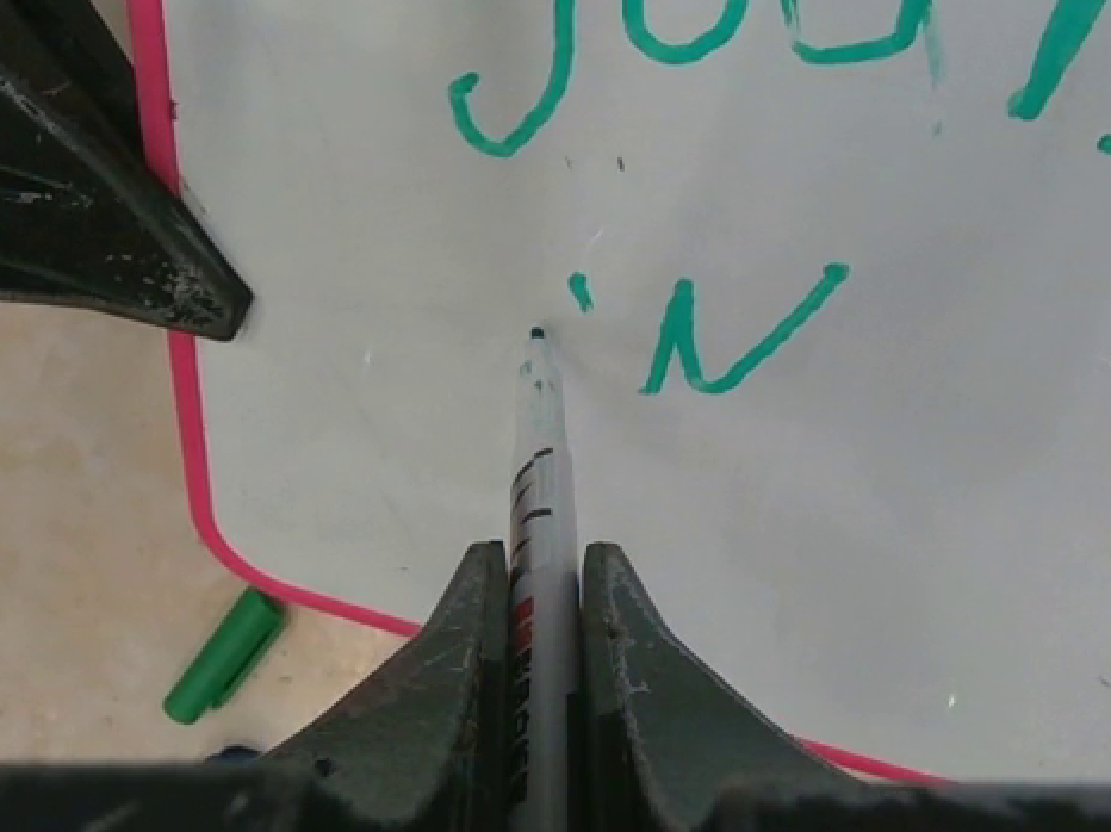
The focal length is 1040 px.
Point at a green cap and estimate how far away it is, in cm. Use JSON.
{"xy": [222, 654], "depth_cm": 28.1}
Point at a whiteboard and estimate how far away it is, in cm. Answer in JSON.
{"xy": [1052, 561], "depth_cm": 20.5}
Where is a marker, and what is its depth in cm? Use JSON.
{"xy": [540, 451], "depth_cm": 16.5}
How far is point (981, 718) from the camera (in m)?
0.242
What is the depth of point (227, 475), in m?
0.243
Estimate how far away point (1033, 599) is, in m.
0.213
